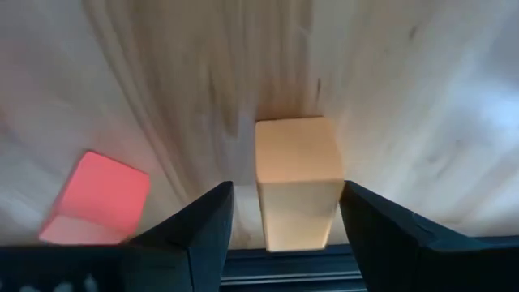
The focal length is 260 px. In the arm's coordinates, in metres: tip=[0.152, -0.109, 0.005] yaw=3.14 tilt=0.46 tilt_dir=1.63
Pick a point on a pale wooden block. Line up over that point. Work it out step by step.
Pale wooden block: pixel (296, 191)
Spot straight below the gripper: (290, 191)
Offset right in the picture ≈ 0.000 m
Offset up in the picture ≈ 0.017 m
Picture right, in the arm's axes = (cos(yaw), sin(yaw)) = (cos(3.14), sin(3.14)) = (-1.000, 0.002)
Picture up, in the arm's axes = (-sin(yaw), cos(yaw)) = (-0.002, -1.000)
Move = offset right × picture right + offset up × picture up = 0.000 × (-1.000, 0.002) + 0.017 × (-0.002, -1.000) = (0.000, -0.017) m
Target = tip + move = (0.152, -0.109) + (0.000, -0.017) = (0.152, -0.126) m
Length of the move = √(0.000² + (-0.017)²) = 0.017 m
Lined up already (within 0.02 m)? 0.017 < 0.02, so yes
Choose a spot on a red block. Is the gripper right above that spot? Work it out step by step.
Red block: pixel (96, 199)
Spot straight below the gripper: (290, 191)
Offset right in the picture ≈ -0.078 m
Offset up in the picture ≈ 0.002 m
Picture right, in the arm's axes = (cos(yaw), sin(yaw)) = (cos(3.14), sin(3.14)) = (-1.000, 0.002)
Picture up, in the arm's axes = (-sin(yaw), cos(yaw)) = (-0.002, -1.000)
Move = offset right × picture right + offset up × picture up = -0.078 × (-1.000, 0.002) + 0.002 × (-0.002, -1.000) = (0.078, -0.002) m
Target = tip + move = (0.152, -0.109) + (0.078, -0.002) = (0.230, -0.111) m
Length of the move = √(0.078² + (-0.002)²) = 0.078 m
Lined up (within 0.02 m)? 0.078 ≥ 0.02, so no
